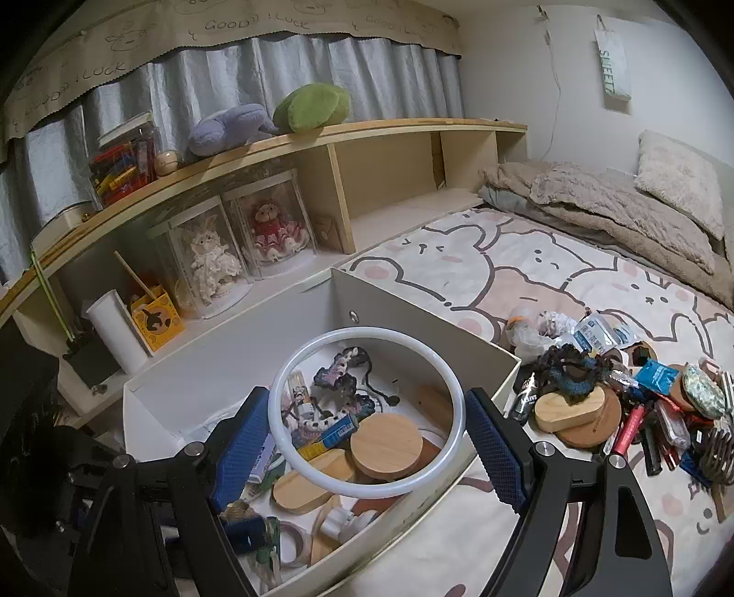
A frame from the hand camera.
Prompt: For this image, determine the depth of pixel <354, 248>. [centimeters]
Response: roughly 60.8 centimeters

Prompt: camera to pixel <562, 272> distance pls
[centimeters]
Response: roughly 51.4 centimeters

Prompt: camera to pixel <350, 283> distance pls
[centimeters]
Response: roughly 34.7 centimeters

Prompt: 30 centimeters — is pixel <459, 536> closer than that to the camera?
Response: yes

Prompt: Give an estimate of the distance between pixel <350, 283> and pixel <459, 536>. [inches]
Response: roughly 12.0 inches

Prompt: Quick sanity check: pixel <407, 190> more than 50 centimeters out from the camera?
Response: yes

